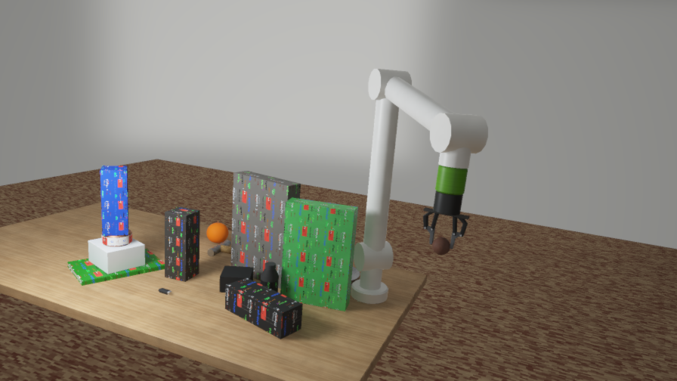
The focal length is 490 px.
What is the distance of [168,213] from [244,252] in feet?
0.85

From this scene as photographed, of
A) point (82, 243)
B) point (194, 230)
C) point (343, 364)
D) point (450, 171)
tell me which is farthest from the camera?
point (82, 243)

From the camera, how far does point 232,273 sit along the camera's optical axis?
1411 mm

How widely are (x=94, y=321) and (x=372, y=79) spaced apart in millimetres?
949

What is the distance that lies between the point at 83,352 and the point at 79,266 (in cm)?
124.7

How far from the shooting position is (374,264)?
4.528 feet

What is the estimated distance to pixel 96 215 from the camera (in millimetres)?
1975

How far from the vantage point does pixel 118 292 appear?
1342 millimetres

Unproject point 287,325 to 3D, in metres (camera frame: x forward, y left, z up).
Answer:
(1.184, 0.124, -0.329)

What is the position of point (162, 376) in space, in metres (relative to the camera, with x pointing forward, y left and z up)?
(2.300, 0.836, -0.883)

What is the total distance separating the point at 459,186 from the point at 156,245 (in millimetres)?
1148

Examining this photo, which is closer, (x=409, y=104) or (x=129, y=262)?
(x=409, y=104)

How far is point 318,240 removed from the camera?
131.7cm

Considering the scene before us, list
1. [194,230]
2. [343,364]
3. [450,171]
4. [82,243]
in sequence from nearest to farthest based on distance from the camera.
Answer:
[450,171] < [343,364] < [194,230] < [82,243]

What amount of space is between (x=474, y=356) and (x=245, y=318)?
1.85 m

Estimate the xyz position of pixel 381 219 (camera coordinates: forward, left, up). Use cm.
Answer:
(136.3, -12.2, -8.2)

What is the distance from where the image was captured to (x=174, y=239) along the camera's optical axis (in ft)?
4.67

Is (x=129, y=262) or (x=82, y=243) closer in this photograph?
(x=129, y=262)

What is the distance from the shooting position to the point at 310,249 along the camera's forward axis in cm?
132.9

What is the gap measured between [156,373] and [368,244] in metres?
1.52

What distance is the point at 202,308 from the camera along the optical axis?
1297mm

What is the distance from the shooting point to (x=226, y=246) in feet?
5.54

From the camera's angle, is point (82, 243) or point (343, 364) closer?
point (343, 364)
